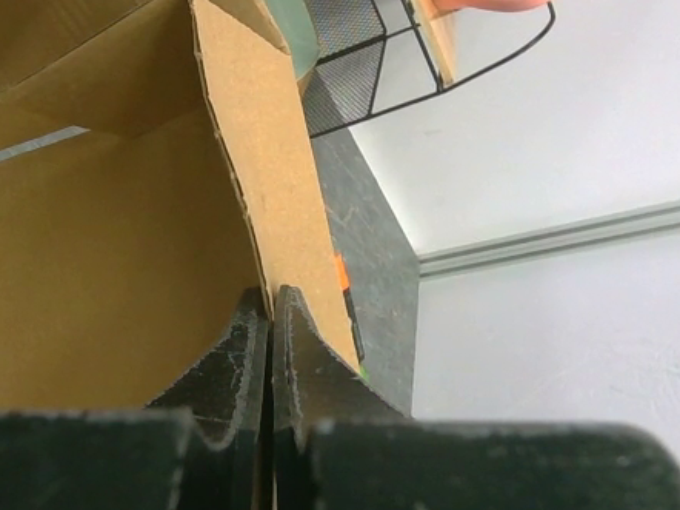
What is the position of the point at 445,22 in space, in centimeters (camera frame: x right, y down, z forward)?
(8.9, -19.6, 50.6)

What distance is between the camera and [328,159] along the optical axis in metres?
0.653

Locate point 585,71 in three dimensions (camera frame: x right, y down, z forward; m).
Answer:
(0.270, -0.203, 0.679)

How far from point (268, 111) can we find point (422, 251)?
0.776 m

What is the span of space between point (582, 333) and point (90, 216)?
668 mm

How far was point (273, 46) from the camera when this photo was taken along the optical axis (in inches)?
6.58

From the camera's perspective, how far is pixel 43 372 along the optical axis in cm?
20.2

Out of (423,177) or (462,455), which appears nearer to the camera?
(462,455)

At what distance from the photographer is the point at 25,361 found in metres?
0.204

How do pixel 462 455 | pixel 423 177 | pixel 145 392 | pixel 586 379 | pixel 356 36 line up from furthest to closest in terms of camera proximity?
pixel 423 177
pixel 586 379
pixel 356 36
pixel 145 392
pixel 462 455

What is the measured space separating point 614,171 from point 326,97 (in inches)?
15.92

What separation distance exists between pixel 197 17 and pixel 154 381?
0.118 metres

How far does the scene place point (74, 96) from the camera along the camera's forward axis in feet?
0.508

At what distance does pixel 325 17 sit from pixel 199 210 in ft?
1.594

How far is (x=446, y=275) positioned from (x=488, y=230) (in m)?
0.088

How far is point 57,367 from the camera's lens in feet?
0.659

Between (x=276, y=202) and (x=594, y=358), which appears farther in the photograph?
(x=594, y=358)

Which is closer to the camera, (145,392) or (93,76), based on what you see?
(93,76)

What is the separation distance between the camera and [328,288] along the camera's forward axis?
17.1 cm

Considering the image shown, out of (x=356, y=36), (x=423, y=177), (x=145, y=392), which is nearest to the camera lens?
(x=145, y=392)

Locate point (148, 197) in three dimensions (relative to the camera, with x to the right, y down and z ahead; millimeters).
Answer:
(-63, -19, 194)

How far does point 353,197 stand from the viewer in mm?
698

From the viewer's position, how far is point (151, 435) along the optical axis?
3.3cm
